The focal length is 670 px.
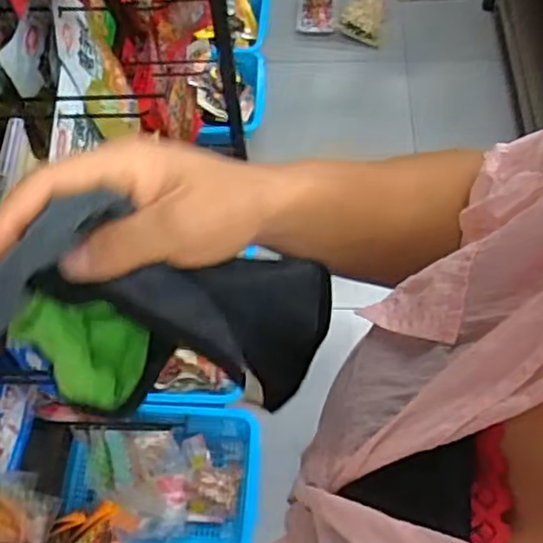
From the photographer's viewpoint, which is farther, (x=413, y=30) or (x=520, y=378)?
(x=413, y=30)

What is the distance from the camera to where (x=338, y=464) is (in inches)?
11.72

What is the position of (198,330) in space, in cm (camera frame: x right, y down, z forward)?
(-3.5, 2.8, 32.6)

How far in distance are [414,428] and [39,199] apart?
182mm

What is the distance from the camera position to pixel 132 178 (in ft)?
0.97

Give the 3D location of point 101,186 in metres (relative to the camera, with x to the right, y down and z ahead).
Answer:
(-0.075, -0.038, 0.292)

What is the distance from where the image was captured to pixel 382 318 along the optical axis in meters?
0.31

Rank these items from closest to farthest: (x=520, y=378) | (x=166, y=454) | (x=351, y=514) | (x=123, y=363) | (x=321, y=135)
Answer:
(x=520, y=378), (x=351, y=514), (x=123, y=363), (x=166, y=454), (x=321, y=135)

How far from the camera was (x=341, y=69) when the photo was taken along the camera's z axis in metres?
1.83

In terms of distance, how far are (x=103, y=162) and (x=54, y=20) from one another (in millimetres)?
674

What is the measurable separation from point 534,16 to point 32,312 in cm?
184.0

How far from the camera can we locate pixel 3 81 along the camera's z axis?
2.945 feet

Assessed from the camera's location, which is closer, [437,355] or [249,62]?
[437,355]

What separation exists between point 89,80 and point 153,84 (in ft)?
1.01

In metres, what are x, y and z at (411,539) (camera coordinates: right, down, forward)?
(0.051, 0.097, 0.250)

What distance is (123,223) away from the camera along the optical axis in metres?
0.30

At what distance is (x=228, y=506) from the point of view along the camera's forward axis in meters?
1.27

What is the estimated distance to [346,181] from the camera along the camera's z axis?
373mm

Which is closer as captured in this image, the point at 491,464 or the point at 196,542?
the point at 491,464

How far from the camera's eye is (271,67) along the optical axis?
5.746 feet

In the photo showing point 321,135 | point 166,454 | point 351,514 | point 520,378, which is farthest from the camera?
point 321,135

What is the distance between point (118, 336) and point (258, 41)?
4.686 feet

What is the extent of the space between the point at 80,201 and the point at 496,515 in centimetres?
20.7
